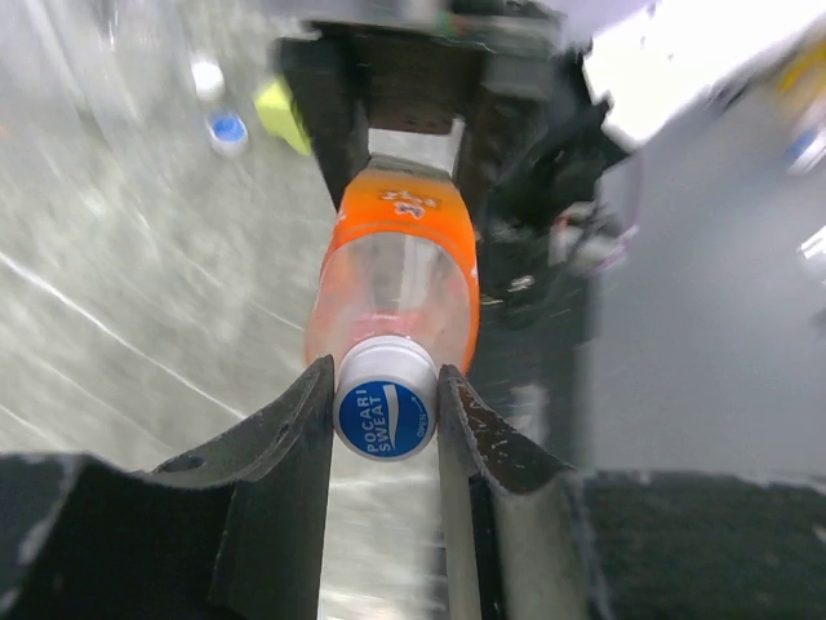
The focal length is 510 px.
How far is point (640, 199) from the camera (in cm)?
53.4
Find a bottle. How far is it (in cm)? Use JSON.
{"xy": [394, 317], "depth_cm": 16.8}
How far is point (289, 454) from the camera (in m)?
0.086
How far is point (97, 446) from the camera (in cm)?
32.0
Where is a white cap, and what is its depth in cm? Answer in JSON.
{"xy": [389, 375], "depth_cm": 13.3}
